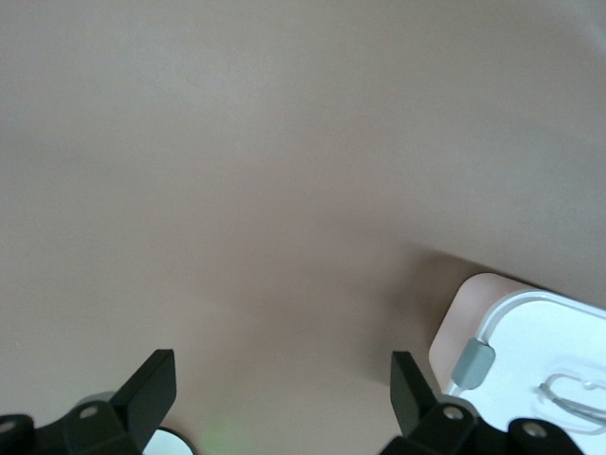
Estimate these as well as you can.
how much do we shift the wrist sideways to center the fingers on the lid at (533, 362)
[mm]
300 mm right
Please estimate how far the lid at (533, 362) lies ahead of the gripper tips along its pointing axis. [mm]
290 mm
